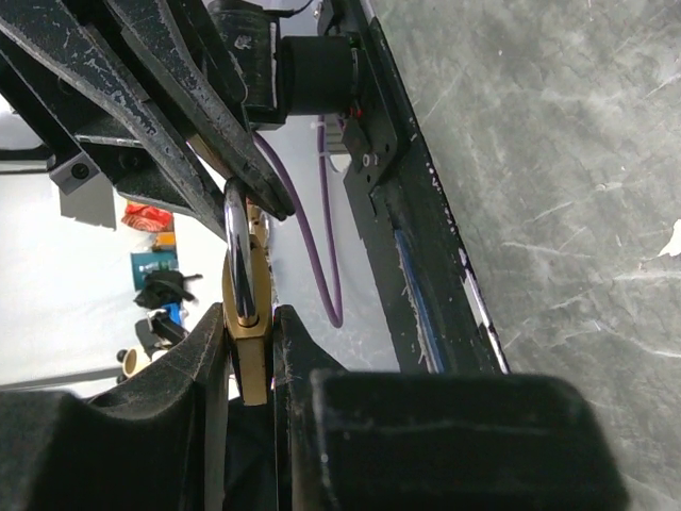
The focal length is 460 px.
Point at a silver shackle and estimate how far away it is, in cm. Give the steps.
Position in the image: (234, 191)
Edges: (232, 178), (246, 325)
Size in pixels = √((246 - 232)² + (325 - 178)²) = 148 px
True size ≈ 3.5 cm
Distance = focal length × true size / size in pixels = 460 × 3.5 / 148 = 10.9 cm
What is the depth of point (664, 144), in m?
0.16
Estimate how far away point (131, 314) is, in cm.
285.1
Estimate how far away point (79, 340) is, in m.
2.77
